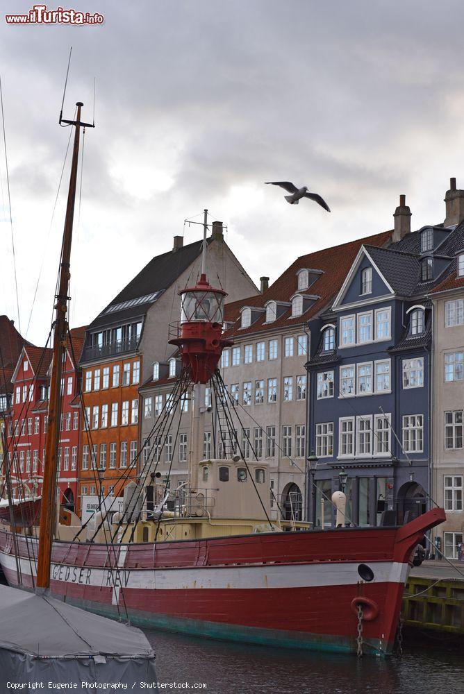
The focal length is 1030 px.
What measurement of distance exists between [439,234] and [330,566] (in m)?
27.6

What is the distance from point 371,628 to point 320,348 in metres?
28.7

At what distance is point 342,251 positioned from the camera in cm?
6203

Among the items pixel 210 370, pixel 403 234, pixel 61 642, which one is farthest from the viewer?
pixel 403 234

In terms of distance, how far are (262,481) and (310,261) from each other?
31403 millimetres

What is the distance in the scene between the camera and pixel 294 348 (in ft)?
187

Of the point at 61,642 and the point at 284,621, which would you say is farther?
the point at 284,621

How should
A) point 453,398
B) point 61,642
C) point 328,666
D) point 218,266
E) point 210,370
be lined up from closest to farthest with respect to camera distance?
point 61,642, point 328,666, point 210,370, point 453,398, point 218,266

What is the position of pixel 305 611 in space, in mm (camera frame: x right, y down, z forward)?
(2033, 7263, 28203)

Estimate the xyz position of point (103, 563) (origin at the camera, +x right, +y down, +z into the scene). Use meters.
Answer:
(-4.53, 7.64, 36.25)

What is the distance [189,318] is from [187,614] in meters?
11.4

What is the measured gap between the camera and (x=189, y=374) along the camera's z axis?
123 ft

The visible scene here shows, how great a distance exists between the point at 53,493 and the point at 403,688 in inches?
357

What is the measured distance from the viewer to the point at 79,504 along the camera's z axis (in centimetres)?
7756

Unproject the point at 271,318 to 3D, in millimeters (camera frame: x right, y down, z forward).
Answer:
(2341, -1649, 60156)

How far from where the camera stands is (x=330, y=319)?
54.6 metres

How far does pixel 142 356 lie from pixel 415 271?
88.2 ft

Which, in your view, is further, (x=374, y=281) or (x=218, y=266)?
(x=218, y=266)

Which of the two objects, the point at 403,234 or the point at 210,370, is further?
the point at 403,234

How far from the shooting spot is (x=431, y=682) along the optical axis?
78.9 ft

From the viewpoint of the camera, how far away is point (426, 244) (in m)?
51.9

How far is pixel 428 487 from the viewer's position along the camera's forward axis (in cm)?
4631

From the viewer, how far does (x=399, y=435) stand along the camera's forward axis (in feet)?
159
